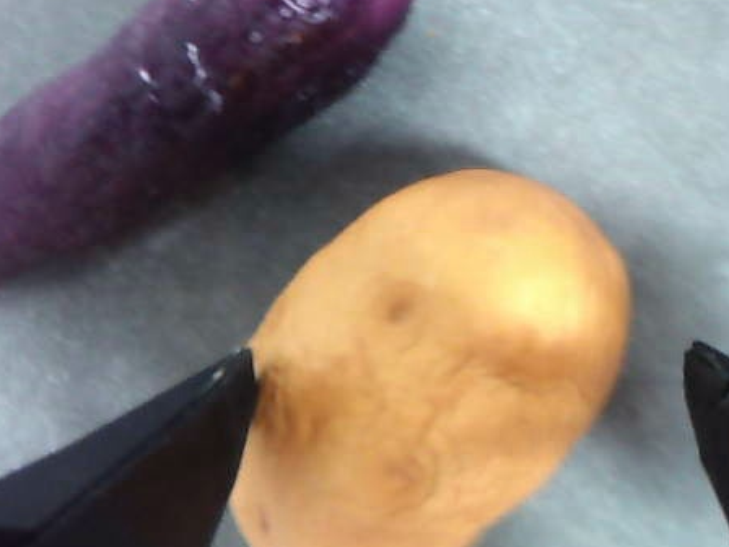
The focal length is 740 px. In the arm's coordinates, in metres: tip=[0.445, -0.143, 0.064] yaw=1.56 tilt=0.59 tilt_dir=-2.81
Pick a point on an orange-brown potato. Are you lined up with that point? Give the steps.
Orange-brown potato: pixel (445, 365)
Spot straight below the gripper: (472, 370)
Offset right in the picture ≈ -0.004 m
Offset up in the picture ≈ 0.001 m
Picture right, in the arm's axes = (cos(yaw), sin(yaw)) = (cos(1.56), sin(1.56)) = (0.011, 1.000)
Picture up, in the arm's axes = (-sin(yaw), cos(yaw)) = (-1.000, 0.011)
Move = offset right × picture right + offset up × picture up = -0.004 × (0.011, 1.000) + 0.001 × (-1.000, 0.011) = (-0.001, -0.004) m
Target = tip + move = (0.445, -0.143) + (-0.001, -0.004) = (0.444, -0.147) m
Distance to move = √((-0.001)² + (-0.004)²) = 0.004 m
Lined up (within 0.02 m)? 0.004 < 0.02, so yes
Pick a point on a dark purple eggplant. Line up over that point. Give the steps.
Dark purple eggplant: pixel (168, 91)
Spot straight below the gripper: (472, 370)
Offset right in the picture ≈ -0.073 m
Offset up in the picture ≈ 0.062 m
Picture right, in the arm's axes = (cos(yaw), sin(yaw)) = (cos(1.56), sin(1.56)) = (0.011, 1.000)
Picture up, in the arm's axes = (-sin(yaw), cos(yaw)) = (-1.000, 0.011)
Move = offset right × picture right + offset up × picture up = -0.073 × (0.011, 1.000) + 0.062 × (-1.000, 0.011) = (-0.063, -0.072) m
Target = tip + move = (0.445, -0.143) + (-0.063, -0.072) = (0.382, -0.215) m
Distance to move = √((-0.063)² + (-0.072)²) = 0.096 m
Already lined up (within 0.02 m)? 0.096 ≥ 0.02, so no
